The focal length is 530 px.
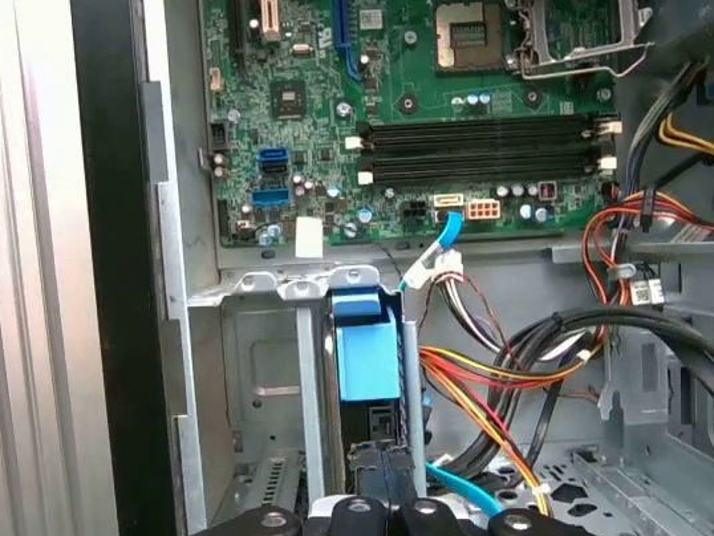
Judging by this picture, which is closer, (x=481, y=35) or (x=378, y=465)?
(x=378, y=465)

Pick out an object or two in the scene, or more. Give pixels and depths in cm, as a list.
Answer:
- disk [366, 356]: 18.6 cm

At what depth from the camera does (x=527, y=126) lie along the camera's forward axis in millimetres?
325

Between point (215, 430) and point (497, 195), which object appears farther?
point (497, 195)

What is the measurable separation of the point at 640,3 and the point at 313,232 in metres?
0.229

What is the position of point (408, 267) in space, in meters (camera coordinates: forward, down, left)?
(0.343, 0.000, -0.033)

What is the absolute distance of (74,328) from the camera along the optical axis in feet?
1.126

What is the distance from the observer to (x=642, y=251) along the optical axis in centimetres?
30.0

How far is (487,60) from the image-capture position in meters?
0.327

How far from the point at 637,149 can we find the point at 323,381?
252mm

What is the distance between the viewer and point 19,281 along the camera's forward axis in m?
0.340

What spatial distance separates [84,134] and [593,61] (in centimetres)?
28.7

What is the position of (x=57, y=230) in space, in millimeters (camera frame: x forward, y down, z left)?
(340, -25, 198)

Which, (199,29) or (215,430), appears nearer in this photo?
(215,430)

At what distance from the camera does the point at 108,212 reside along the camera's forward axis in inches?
6.45

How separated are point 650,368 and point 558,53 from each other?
194 millimetres

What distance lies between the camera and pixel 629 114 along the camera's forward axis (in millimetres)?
342

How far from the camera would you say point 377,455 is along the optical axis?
0.169m
